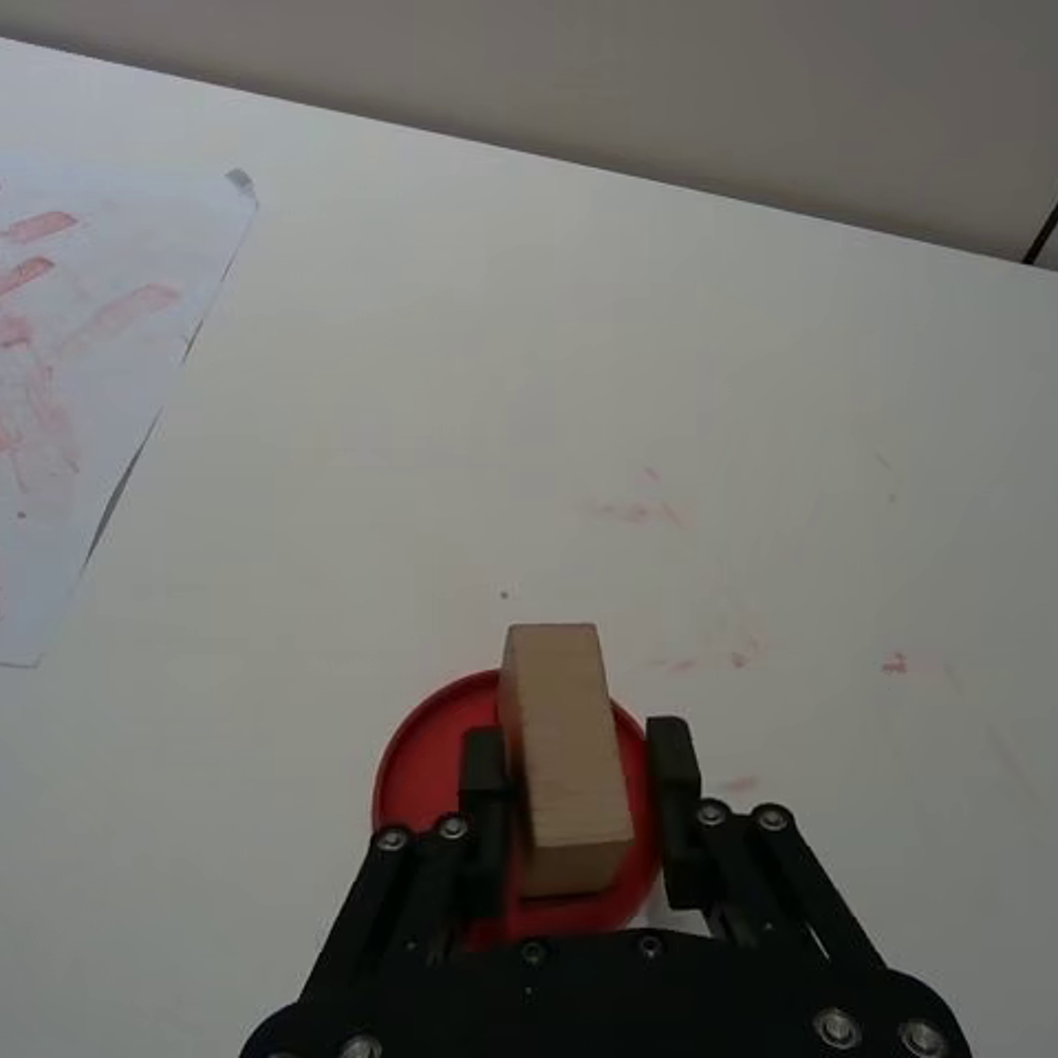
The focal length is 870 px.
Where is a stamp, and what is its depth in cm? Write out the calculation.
Pixel: (560, 759)
Edge pixels: (550, 625), (580, 893)
Apparent size = √((580 - 550)² + (893 - 625)²) = 270 px
Physical size ≈ 5.2 cm
Depth = focal length × physical size / apparent size = 870 × 5.2 / 270 = 16.8 cm
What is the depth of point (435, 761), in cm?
18.9
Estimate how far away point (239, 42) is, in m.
0.361
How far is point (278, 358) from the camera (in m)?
0.276
